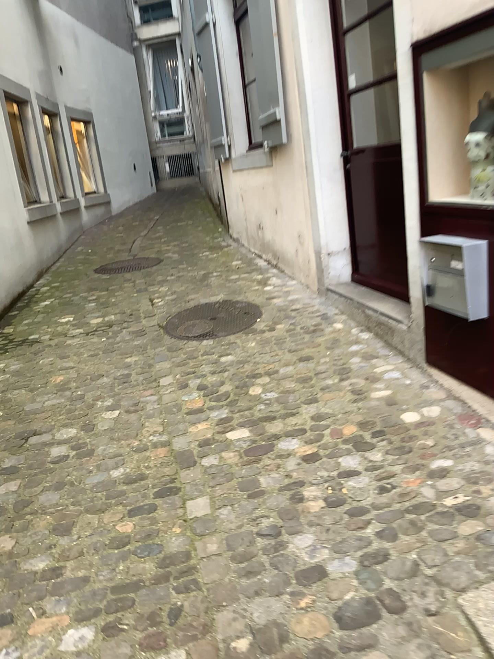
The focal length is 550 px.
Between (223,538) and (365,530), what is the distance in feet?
1.60

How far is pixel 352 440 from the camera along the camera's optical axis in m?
2.34

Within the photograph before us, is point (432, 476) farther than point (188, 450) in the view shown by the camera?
No

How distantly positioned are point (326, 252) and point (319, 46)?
1.34 metres

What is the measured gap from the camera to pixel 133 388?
305cm

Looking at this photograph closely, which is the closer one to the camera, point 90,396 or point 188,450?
point 188,450

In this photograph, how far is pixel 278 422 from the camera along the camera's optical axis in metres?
2.55

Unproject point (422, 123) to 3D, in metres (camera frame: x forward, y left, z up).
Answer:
(2.41, -0.77, 0.87)

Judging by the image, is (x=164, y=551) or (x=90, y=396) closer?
(x=164, y=551)

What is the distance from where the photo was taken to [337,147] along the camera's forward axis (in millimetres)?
3713

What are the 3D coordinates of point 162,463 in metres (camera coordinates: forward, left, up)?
(2.38, 0.36, -0.61)

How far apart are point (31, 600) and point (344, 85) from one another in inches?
132

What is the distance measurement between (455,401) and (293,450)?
0.79 meters

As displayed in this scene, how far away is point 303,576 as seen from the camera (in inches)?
67.6

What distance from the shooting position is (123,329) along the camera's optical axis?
392 cm

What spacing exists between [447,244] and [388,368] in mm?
793

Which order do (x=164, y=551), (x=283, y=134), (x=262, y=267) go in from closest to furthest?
(x=164, y=551), (x=283, y=134), (x=262, y=267)

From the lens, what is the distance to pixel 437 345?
2633 mm

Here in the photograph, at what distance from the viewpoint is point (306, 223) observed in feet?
13.2

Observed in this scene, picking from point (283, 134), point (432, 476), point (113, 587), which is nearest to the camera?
point (113, 587)

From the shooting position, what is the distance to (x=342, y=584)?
65.8 inches

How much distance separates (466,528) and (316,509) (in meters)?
0.50

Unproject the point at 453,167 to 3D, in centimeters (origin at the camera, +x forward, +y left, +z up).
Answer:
(249, -94, 70)
